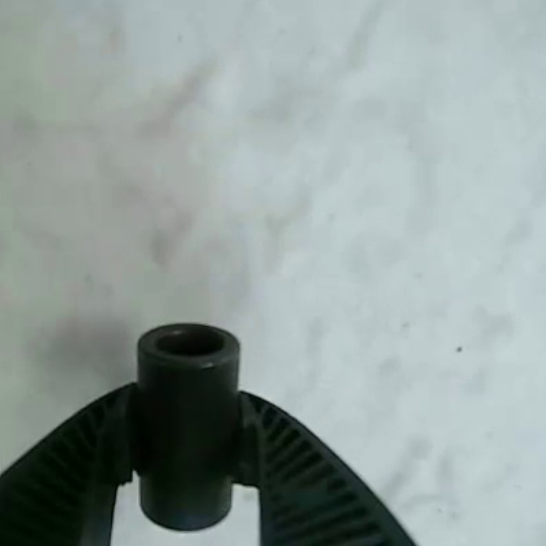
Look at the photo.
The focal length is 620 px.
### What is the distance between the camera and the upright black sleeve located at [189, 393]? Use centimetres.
11.3 centimetres

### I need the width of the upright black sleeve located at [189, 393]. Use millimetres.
18 millimetres

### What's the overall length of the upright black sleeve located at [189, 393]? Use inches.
1.6 inches

